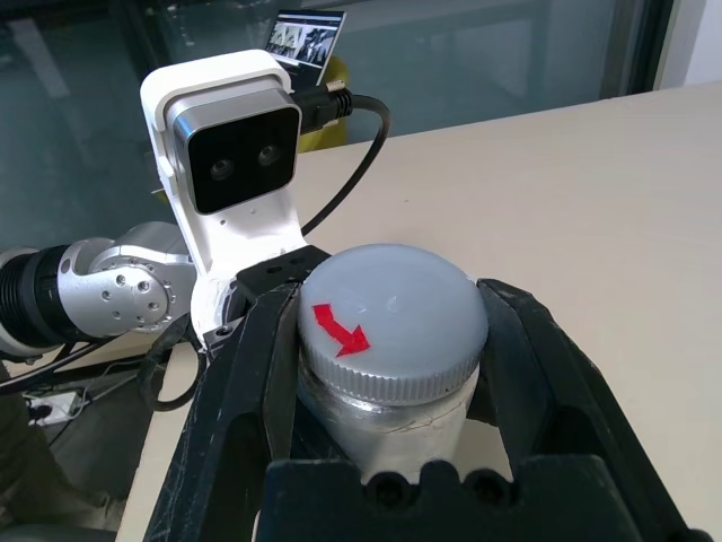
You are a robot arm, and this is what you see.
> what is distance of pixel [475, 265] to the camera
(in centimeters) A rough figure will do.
Approximately 38 cm.
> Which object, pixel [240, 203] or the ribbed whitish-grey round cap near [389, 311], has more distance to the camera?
Pixel [240, 203].
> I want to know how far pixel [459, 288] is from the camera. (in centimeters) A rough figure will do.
Approximately 12 cm.
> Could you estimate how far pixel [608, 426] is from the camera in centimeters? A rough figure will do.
Approximately 7 cm.
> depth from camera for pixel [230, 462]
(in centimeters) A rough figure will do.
Approximately 7 cm.
